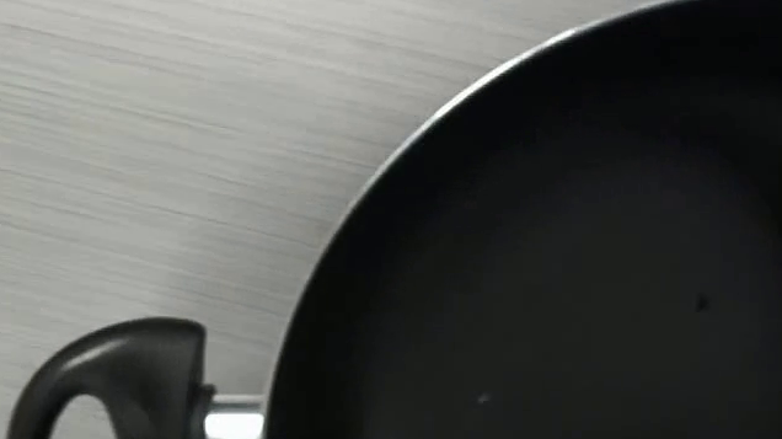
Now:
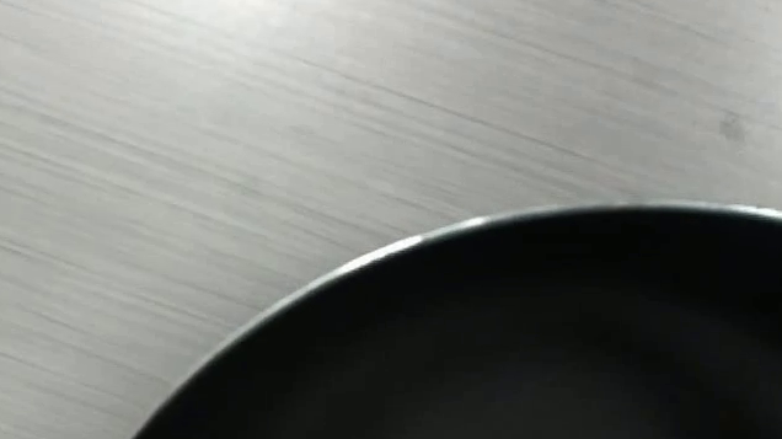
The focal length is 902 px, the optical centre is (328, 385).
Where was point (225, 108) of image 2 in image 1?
out of view
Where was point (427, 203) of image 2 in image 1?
[530, 35]
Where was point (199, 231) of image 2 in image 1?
[335, 86]
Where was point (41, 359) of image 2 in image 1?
[212, 214]
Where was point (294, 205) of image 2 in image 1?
[414, 53]
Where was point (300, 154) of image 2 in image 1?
[416, 6]
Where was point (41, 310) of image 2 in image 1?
[208, 172]
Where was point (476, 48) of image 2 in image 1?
out of view
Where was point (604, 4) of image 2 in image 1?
out of view
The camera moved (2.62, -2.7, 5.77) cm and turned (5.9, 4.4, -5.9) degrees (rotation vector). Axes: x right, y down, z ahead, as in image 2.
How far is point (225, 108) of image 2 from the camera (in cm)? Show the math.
In image 1: out of view, so can't triangulate
Depth by eye ≈ 27.2 cm
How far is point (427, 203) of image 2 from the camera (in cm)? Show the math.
In image 1: (530, 35)
Lens distortion: small
With the camera's turn undone = (530, 35) rotated by (-5.9, -4.4, 5.9) degrees = (482, 160)
Shift in x = 482 - 427 = 55 px
Pixels from centre = 482 - 328 = 154 px
Depth = (focal length · move right - pixels from centre · move ahead) / shift = (902 · 2.62 - 154 · 5.77) / 55 = (2363.24 - 888.58) / 55 = 1474.66 / 55 = 26.8 cm
